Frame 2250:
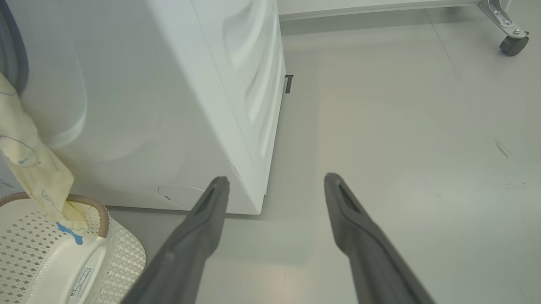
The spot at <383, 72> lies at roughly 62.2cm from the camera.
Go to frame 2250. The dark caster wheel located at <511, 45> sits 56.4cm from the camera.
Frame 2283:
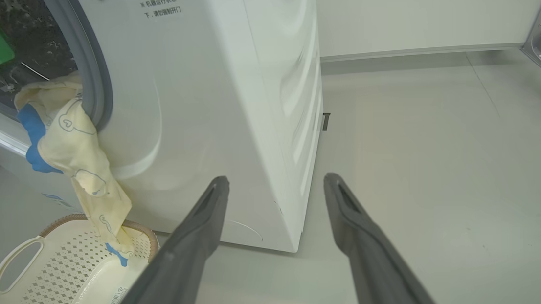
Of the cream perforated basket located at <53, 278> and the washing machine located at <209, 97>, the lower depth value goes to the washing machine.
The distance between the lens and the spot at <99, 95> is 26.5cm.
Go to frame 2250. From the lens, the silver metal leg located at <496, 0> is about 60.1cm away.
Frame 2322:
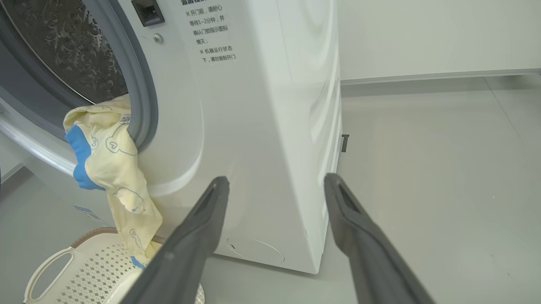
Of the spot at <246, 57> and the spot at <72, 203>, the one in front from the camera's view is the spot at <246, 57>.
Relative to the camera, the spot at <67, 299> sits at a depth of 46.2cm.
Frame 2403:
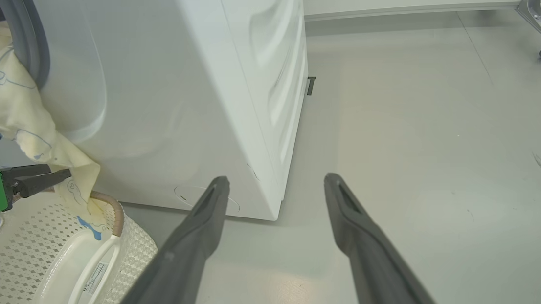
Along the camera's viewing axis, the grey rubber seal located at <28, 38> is 21.3cm out.
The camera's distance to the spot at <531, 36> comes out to 58.9cm.
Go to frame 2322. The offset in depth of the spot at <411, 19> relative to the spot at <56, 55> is 18.9cm.
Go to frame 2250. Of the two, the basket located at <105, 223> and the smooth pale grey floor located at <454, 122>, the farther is the smooth pale grey floor.
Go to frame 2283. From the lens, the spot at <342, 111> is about 69.3cm away.
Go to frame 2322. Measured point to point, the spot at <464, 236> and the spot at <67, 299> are 79.1cm apart.
